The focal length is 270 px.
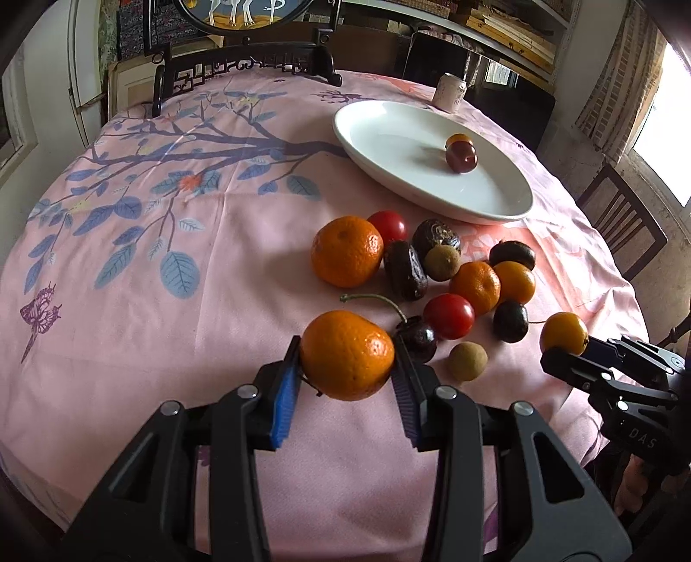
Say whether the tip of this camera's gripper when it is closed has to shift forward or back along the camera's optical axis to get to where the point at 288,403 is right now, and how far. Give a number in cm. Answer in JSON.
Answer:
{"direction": "back", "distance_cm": 4.7}

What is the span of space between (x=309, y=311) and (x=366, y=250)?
0.161 feet

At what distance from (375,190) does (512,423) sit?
0.217 meters

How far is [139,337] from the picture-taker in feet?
0.399

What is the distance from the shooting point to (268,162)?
0.789ft

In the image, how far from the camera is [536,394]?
141 millimetres

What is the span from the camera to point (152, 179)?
20.8cm

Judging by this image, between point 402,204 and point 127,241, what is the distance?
0.794 feet

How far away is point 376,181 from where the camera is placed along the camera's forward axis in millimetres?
246

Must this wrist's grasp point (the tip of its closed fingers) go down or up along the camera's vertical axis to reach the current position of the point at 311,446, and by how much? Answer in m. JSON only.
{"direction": "down", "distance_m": 0.050}

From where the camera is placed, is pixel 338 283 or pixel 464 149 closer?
pixel 338 283

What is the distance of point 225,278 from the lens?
0.520ft

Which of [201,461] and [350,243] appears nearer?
[201,461]

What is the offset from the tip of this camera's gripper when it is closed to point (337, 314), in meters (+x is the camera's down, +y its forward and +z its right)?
(-0.019, -0.025, -0.003)

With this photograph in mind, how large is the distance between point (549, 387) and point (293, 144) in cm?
33.8

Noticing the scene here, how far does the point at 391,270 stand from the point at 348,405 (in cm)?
8.0

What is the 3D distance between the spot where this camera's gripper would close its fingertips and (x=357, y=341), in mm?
36

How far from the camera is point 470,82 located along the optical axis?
196.1 cm

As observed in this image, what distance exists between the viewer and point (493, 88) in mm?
1690

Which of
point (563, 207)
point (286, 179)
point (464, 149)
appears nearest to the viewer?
point (286, 179)

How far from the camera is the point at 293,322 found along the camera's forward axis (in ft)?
0.496

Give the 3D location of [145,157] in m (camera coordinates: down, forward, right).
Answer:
(-0.143, 0.232, -0.244)

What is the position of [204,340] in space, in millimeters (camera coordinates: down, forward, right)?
(38, 132, -80)

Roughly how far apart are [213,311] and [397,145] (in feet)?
0.905

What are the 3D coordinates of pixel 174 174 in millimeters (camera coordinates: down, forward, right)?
(-101, 215, -173)

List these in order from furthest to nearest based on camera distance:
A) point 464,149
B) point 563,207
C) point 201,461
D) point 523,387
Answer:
point 563,207 → point 464,149 → point 523,387 → point 201,461

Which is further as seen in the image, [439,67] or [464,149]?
[439,67]
